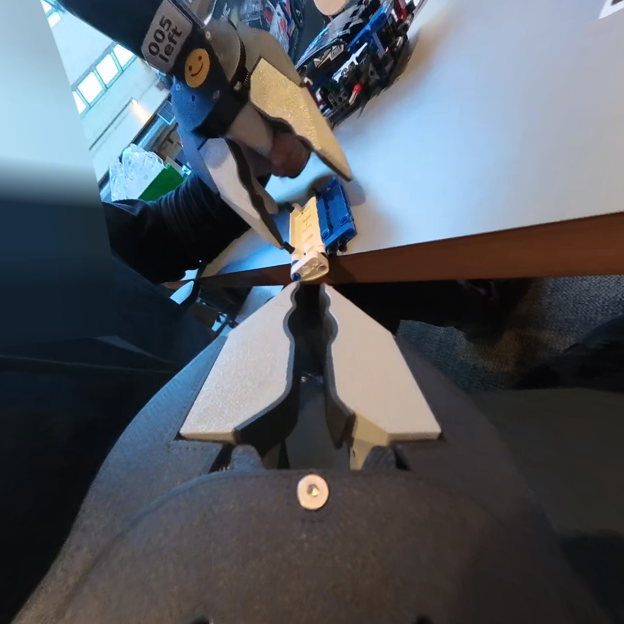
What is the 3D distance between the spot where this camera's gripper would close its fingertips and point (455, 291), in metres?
0.504

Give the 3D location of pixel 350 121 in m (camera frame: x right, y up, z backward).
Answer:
(0.042, 0.211, -0.291)

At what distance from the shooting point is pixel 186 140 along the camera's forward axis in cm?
21.0

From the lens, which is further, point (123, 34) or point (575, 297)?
point (575, 297)

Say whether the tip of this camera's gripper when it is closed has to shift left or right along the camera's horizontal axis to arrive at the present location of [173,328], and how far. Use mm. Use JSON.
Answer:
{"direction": "left", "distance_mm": 151}

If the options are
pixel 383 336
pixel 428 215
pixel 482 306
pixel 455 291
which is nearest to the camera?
pixel 383 336

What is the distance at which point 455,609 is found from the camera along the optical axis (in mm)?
37

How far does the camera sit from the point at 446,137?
5.96 inches

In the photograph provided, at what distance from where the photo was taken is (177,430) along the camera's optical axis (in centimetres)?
6.4

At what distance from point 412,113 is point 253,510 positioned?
0.827 feet

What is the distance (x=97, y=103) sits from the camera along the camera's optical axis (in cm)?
457.7

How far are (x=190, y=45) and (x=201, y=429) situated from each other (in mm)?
264

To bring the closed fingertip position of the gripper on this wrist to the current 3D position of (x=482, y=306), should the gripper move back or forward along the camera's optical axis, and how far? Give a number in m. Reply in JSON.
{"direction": "forward", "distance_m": 0.462}

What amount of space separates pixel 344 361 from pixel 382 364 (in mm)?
12

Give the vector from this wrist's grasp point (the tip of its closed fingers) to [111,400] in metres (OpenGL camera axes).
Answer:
(-0.146, -0.079, -0.039)

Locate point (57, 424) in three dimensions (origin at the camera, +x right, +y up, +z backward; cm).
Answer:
(-15.8, -7.0, -16.2)

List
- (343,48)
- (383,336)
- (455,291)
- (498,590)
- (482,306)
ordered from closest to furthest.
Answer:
(498,590) < (383,336) < (343,48) < (455,291) < (482,306)

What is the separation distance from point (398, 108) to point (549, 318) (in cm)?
69.1

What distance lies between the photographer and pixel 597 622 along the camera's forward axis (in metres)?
0.039

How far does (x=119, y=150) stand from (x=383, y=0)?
6.377 metres

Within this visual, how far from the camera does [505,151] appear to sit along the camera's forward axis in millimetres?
115

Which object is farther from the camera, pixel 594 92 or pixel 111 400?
pixel 111 400

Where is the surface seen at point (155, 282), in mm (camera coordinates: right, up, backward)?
(-257, 49, -428)

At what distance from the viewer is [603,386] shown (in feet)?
0.533

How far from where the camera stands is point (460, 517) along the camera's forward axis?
47mm

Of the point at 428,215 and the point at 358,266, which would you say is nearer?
the point at 428,215

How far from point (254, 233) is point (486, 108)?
0.266 metres
